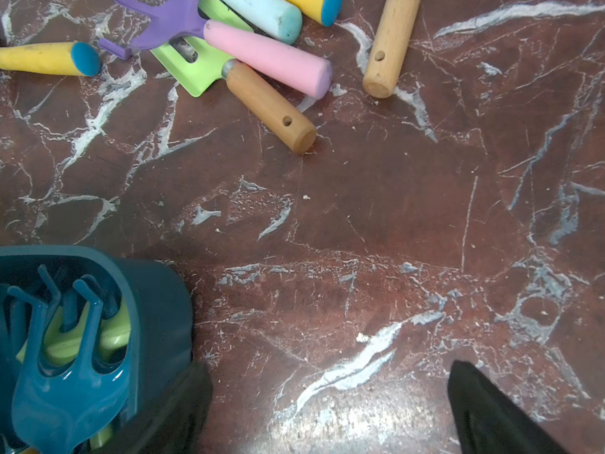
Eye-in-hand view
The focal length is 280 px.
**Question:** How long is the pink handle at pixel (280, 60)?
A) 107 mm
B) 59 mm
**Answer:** A

